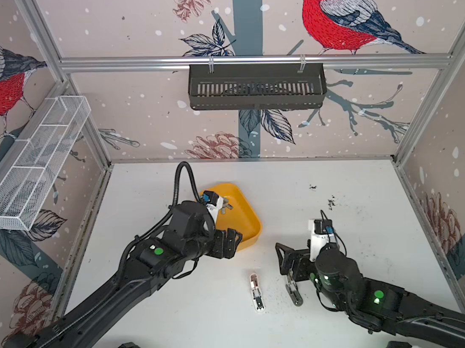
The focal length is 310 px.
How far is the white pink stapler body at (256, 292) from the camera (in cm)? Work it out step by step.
Endpoints: (251, 274), (262, 311)
True span ≈ 10.3 cm
Apparent span = √((262 − 251)² + (311 − 274)²) = 39 px
Distance = focal length × true span ÷ apparent span = 310 × 10.3 ÷ 39 = 81.9 cm
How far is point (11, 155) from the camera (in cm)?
74.8
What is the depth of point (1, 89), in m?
0.76
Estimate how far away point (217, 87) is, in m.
0.95
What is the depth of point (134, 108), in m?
1.09
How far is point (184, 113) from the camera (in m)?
1.12
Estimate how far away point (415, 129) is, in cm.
114.4
